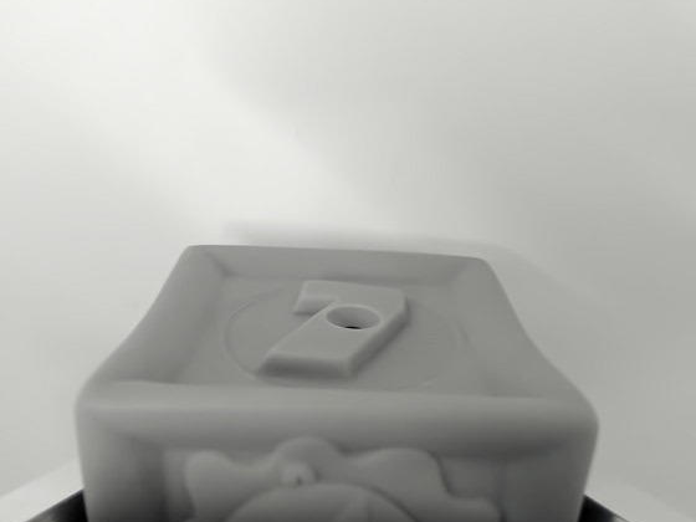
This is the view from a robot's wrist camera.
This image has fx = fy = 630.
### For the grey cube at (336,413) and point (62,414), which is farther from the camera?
point (62,414)

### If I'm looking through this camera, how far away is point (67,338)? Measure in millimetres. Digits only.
136

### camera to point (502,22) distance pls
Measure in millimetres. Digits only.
118

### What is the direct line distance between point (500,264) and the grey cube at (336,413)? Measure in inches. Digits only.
3

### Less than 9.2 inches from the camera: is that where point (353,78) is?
Yes

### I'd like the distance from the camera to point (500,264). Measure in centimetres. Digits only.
13

